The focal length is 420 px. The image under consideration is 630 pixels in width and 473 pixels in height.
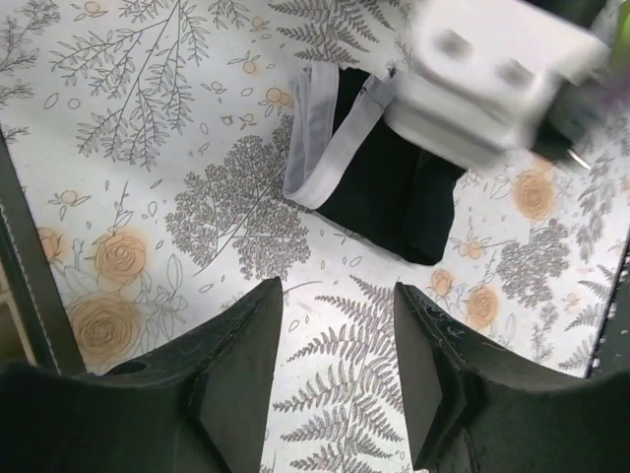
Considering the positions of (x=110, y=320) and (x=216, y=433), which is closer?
(x=216, y=433)

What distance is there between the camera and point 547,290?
331 millimetres

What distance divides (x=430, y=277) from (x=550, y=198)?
0.137 meters

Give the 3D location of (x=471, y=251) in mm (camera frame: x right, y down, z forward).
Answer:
(119, 12, 315)

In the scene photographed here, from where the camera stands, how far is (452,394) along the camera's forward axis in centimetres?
7.2

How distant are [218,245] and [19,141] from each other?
122 millimetres

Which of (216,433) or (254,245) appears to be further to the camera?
(254,245)

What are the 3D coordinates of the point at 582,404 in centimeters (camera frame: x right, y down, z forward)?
(2.5, 1.6, 3.8)

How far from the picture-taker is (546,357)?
0.322m

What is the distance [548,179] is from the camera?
345 millimetres

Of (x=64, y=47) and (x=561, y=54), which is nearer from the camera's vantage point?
(x=561, y=54)

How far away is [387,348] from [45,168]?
9.26 inches

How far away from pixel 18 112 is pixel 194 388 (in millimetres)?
251

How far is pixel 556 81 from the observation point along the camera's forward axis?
114mm

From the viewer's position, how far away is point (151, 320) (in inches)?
9.89

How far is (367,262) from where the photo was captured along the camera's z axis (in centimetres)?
29.2

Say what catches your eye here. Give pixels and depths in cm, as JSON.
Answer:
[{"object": "underwear", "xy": [383, 182], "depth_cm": 28.1}]

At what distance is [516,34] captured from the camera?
0.116m
